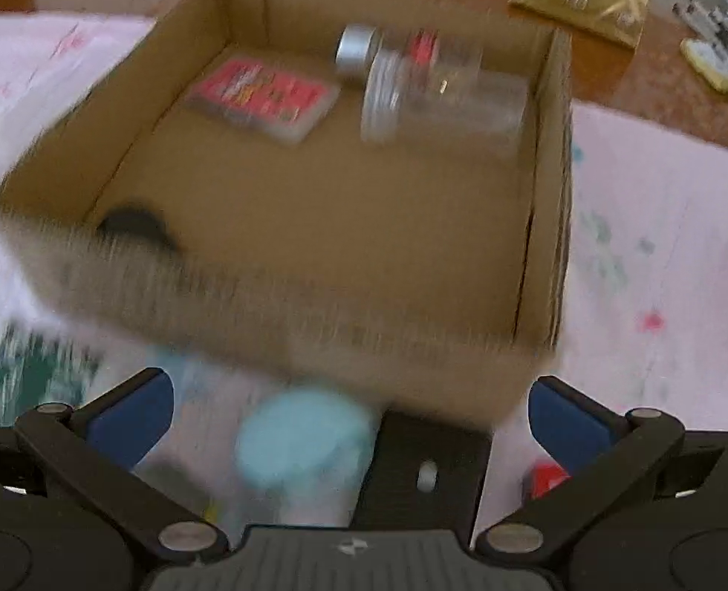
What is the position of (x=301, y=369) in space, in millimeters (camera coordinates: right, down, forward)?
(-27, 32, 234)

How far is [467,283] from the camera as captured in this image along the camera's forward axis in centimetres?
27.1

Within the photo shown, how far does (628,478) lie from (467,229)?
22.8 cm

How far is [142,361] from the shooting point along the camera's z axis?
256 mm

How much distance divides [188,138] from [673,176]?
13.06 inches

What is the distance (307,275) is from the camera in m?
0.273

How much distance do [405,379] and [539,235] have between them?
99 mm

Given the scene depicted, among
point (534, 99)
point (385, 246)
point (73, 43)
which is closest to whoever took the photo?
point (385, 246)

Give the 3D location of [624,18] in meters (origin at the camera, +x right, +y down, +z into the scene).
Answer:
(0.239, -0.246, 0.416)

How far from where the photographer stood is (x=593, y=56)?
0.427 meters

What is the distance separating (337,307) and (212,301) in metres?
0.052

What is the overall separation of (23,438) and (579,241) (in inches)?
11.85

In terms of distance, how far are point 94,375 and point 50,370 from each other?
0.021 meters

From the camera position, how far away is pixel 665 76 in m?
0.423

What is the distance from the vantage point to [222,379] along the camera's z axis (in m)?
0.254

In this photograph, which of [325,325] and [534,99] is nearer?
[325,325]

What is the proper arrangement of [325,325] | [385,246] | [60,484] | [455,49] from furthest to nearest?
[455,49] > [385,246] > [325,325] > [60,484]

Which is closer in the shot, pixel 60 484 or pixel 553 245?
pixel 60 484

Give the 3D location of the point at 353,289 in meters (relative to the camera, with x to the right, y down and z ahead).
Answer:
(-0.005, -0.003, 0.270)

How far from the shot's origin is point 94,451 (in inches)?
2.93

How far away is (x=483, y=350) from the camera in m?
0.183

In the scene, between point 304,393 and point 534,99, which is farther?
point 534,99

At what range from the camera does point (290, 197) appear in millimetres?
299
